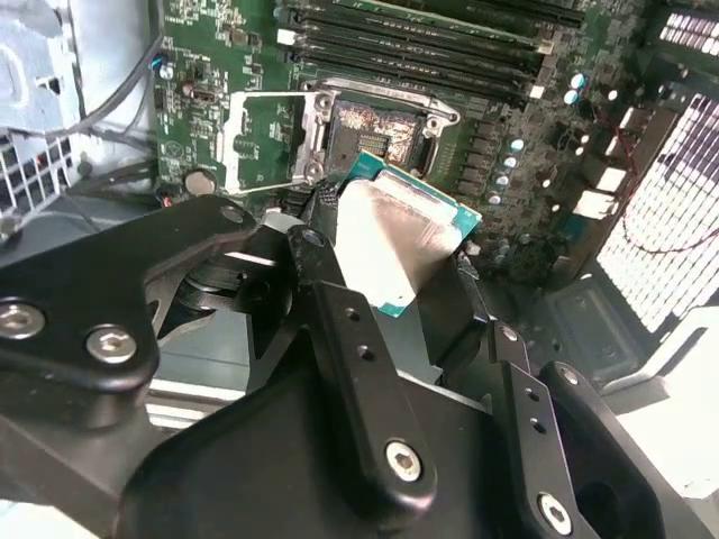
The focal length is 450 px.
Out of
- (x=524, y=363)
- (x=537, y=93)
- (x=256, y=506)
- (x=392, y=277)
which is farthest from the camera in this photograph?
(x=537, y=93)

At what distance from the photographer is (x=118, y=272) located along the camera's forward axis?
7.2 centimetres

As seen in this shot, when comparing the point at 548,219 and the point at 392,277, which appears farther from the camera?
the point at 548,219

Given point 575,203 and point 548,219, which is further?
point 548,219

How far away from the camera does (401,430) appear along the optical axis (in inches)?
2.60

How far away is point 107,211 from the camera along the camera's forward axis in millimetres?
333

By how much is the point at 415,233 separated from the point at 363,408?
0.09 metres

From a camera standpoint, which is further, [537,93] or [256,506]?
[537,93]

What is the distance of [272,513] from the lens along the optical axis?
5.5cm

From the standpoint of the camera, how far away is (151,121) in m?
0.31

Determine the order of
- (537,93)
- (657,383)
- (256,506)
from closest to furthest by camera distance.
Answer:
(256,506), (657,383), (537,93)

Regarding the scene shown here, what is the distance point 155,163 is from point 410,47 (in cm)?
19.4

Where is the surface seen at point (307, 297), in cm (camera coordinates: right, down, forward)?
(-1.0, 0.6, 9.2)

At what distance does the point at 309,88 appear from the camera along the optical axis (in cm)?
27.9

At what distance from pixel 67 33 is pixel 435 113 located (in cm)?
23.3

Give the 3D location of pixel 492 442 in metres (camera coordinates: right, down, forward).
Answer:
(0.025, 0.033, 0.083)

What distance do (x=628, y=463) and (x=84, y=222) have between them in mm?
352

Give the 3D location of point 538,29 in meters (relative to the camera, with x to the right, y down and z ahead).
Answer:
(0.104, -0.136, 0.253)

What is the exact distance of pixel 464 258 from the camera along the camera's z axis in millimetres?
150

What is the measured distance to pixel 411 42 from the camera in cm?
26.0

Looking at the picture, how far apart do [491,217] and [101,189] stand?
0.954ft

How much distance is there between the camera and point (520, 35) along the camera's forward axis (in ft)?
0.84

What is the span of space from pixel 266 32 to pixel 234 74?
0.03 meters
